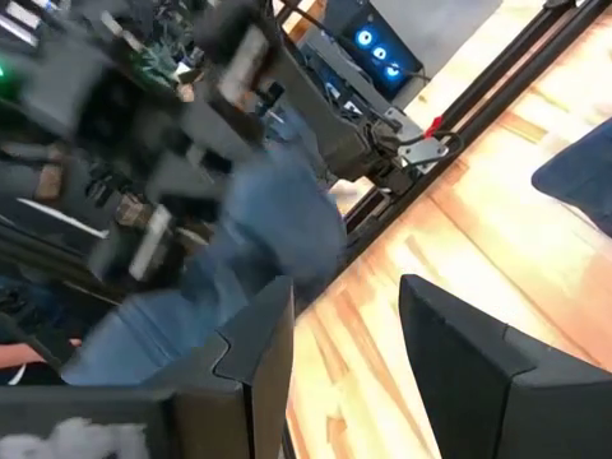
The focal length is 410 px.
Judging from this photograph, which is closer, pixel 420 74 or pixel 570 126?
pixel 570 126

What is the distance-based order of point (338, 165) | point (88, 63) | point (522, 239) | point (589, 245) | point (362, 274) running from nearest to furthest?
1. point (88, 63)
2. point (589, 245)
3. point (522, 239)
4. point (338, 165)
5. point (362, 274)

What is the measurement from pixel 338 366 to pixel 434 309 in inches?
21.40

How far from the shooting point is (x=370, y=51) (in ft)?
6.760

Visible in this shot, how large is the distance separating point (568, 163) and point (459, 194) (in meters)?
0.302

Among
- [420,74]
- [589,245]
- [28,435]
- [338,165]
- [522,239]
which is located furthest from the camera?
[420,74]

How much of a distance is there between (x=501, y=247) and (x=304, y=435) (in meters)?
0.369

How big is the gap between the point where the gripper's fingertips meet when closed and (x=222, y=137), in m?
0.150

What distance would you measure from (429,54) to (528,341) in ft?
7.960

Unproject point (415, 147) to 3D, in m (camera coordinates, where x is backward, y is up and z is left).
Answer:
(-0.643, 0.128, -0.170)

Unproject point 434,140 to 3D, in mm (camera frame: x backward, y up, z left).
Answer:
(-620, 133, -193)

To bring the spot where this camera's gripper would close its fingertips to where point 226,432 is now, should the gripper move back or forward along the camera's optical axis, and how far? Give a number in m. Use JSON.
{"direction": "back", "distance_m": 0.060}

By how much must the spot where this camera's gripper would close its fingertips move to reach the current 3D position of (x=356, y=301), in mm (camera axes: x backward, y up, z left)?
(-521, -91, -64)

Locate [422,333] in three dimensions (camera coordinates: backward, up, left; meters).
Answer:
(-0.092, -0.023, -0.026)

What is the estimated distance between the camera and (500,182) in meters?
0.538

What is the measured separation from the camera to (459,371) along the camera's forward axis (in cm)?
7.5

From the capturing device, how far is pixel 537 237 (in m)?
0.468

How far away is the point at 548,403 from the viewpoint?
51 millimetres

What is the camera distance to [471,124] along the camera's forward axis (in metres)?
0.596

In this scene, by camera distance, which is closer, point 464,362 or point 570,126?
point 464,362

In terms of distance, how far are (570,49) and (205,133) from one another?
0.559 metres

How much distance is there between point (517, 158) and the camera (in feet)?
1.761

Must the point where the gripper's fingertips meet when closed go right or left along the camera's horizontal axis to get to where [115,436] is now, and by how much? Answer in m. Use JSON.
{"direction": "left", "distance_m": 0.029}

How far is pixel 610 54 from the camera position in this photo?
504mm

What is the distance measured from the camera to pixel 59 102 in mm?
210

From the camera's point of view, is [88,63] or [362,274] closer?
[88,63]

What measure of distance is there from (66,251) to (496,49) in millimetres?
692
